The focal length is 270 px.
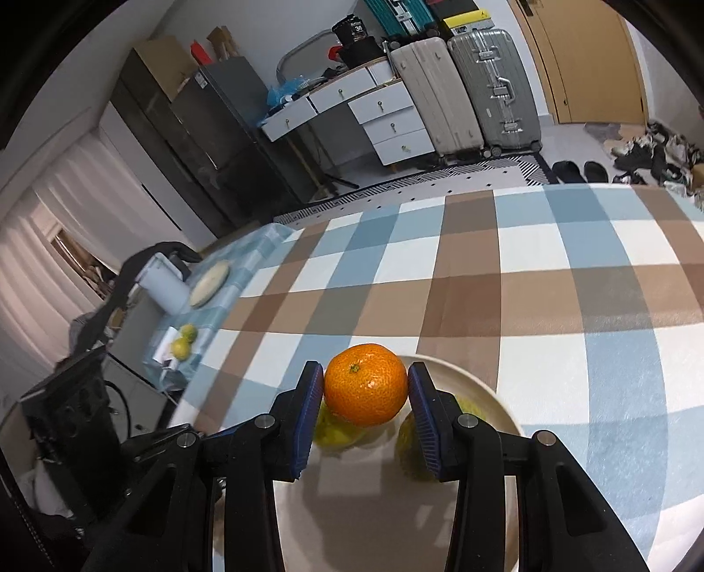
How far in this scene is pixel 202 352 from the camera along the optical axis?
61.5 cm

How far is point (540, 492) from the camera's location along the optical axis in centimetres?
4.4

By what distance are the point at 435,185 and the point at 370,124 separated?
59.1 cm

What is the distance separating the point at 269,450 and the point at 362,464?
5.13 inches

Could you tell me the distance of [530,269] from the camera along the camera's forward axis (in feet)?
0.686

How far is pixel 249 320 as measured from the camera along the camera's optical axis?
0.373 meters

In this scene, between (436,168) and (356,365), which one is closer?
(356,365)

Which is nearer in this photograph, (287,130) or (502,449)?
(502,449)

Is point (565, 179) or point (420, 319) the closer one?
point (420, 319)

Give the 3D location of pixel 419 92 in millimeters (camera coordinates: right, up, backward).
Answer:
(318, 1210, -1166)

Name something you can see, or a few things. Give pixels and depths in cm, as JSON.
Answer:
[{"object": "green fruits", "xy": [339, 429], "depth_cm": 15.3}, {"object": "flat round plate", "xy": [210, 284], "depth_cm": 82.8}, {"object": "white appliance", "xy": [163, 286], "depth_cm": 88.5}]

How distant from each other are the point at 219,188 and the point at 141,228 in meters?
1.373

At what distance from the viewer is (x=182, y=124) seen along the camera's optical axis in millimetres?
1620

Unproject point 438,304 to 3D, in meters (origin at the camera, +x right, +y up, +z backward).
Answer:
(0.067, 0.000, -0.236)

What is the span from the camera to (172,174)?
87.33 inches

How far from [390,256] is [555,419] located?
241 mm

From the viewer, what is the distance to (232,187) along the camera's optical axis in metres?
2.159

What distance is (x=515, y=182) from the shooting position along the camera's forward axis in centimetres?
108.9
